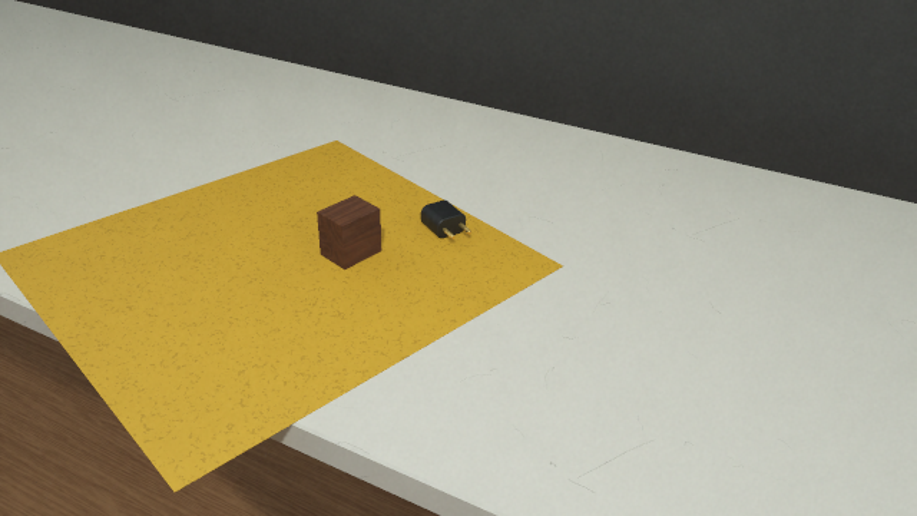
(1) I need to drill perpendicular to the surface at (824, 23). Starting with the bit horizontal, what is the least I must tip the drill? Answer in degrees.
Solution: approx. 0°
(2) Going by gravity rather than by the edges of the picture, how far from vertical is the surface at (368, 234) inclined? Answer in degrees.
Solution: approx. 0°
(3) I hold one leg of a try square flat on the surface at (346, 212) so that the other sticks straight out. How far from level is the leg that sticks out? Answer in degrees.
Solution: approx. 90°
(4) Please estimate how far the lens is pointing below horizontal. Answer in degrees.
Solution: approx. 34°
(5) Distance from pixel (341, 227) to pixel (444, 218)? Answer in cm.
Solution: approx. 11 cm
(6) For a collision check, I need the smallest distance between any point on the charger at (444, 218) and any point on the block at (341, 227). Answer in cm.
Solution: approx. 6 cm
